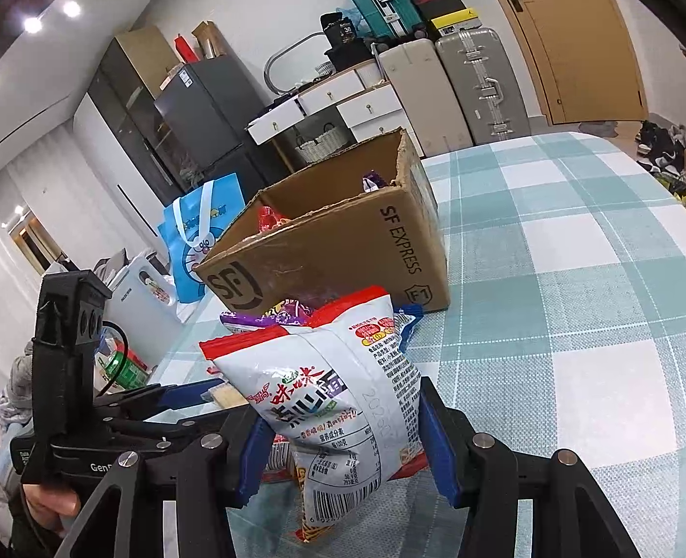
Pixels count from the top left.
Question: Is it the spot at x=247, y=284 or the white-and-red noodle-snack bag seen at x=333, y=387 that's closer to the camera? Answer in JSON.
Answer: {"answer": "white-and-red noodle-snack bag seen at x=333, y=387"}

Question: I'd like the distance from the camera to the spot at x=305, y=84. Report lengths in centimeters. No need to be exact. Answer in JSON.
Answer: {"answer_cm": 214}

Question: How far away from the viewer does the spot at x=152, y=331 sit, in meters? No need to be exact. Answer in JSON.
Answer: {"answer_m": 0.68}

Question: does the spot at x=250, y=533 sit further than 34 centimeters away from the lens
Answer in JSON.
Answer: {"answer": false}

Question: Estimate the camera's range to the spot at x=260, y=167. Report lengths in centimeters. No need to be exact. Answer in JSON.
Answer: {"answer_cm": 258}

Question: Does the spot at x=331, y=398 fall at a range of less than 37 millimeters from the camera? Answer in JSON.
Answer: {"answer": false}

